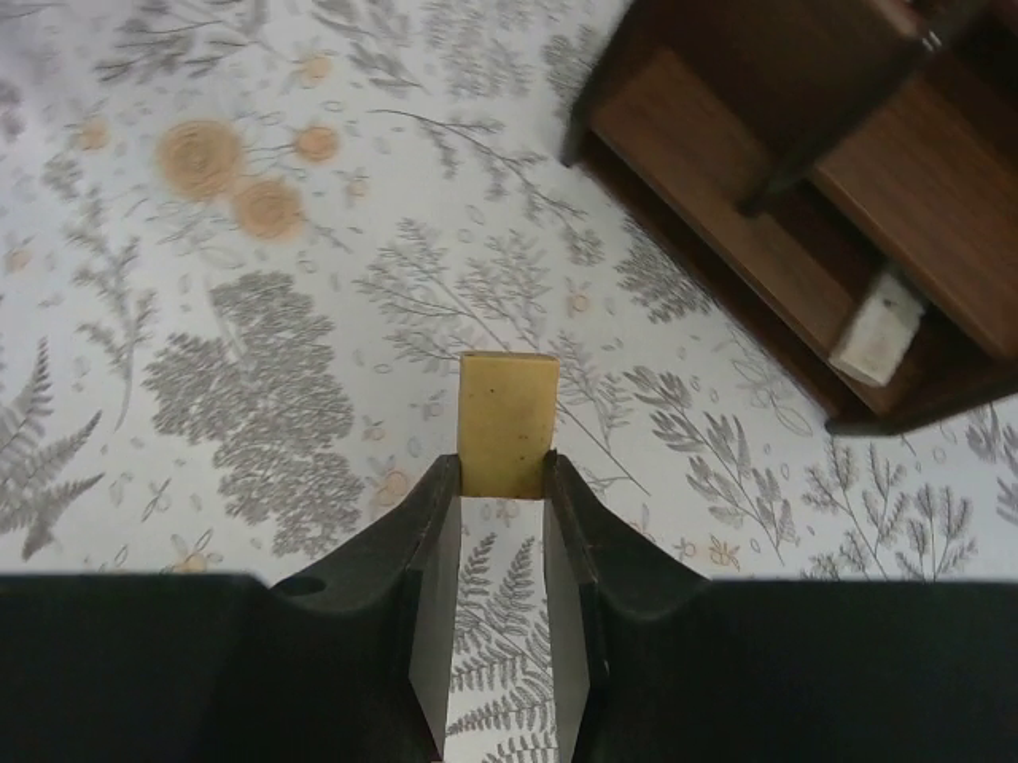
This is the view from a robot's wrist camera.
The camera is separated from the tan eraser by 142 mm.
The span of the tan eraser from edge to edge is 22 mm.
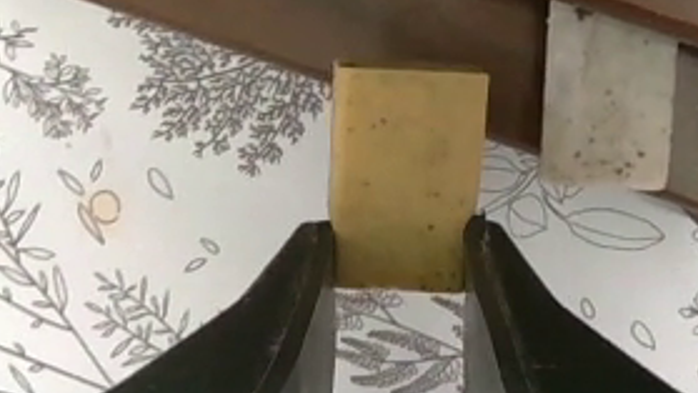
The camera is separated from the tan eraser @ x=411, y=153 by 141 mm.
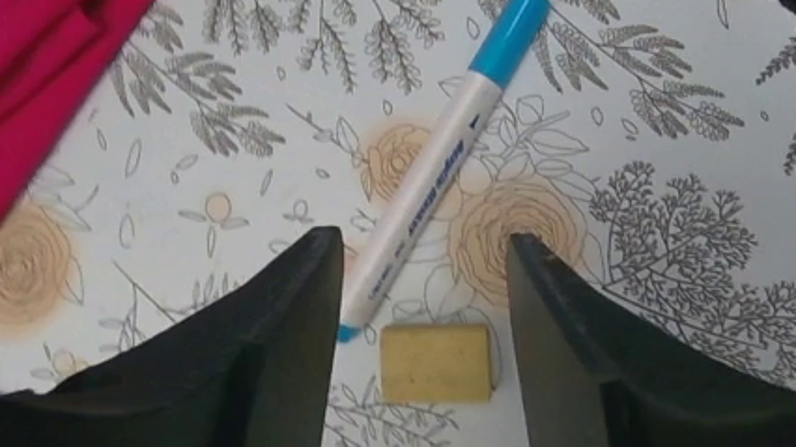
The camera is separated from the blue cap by 221 mm.
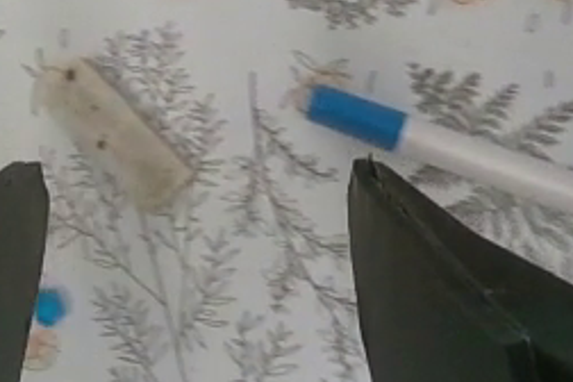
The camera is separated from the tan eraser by 291 mm.
